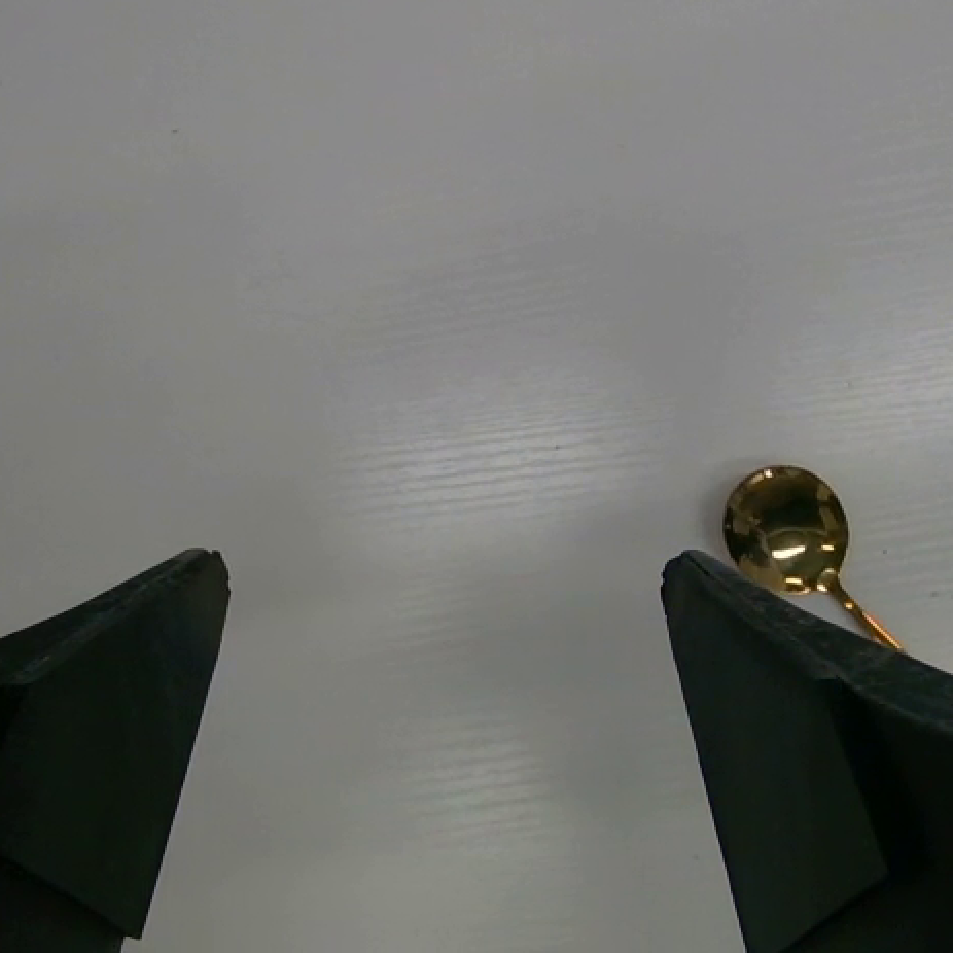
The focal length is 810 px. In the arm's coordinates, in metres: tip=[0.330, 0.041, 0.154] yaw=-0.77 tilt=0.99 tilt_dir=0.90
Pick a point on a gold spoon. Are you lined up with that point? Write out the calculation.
Gold spoon: pixel (785, 519)
Where the gripper would land, going straight down: (516, 551)
Offset right in the picture ≈ 0.088 m
Offset up in the picture ≈ 0.010 m
Picture right, in the arm's axes = (cos(yaw), sin(yaw)) = (cos(-0.77), sin(-0.77)) = (0.718, -0.696)
Picture up, in the arm's axes = (-sin(yaw), cos(yaw)) = (0.696, 0.718)
Move = offset right × picture right + offset up × picture up = 0.088 × (0.718, -0.696) + 0.010 × (0.696, 0.718) = (0.070, -0.054) m
Goal = tip + move = (0.330, 0.041) + (0.070, -0.054) = (0.400, -0.013) m
Distance to move = √(0.070² + (-0.054)²) = 0.088 m
Lined up (within 0.02 m)? 0.088 ≥ 0.02, so no
